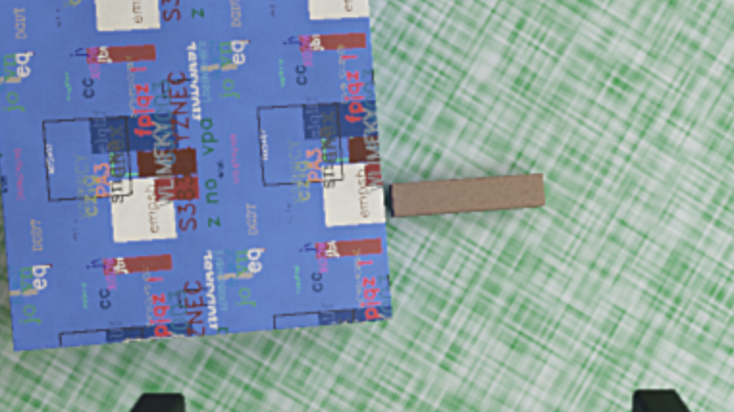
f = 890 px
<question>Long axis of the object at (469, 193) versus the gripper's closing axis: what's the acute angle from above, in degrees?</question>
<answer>4</answer>
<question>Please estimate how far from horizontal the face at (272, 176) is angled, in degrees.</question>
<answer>0</answer>
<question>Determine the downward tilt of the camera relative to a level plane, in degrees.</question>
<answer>87</answer>
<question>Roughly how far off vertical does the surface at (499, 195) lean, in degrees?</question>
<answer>90</answer>
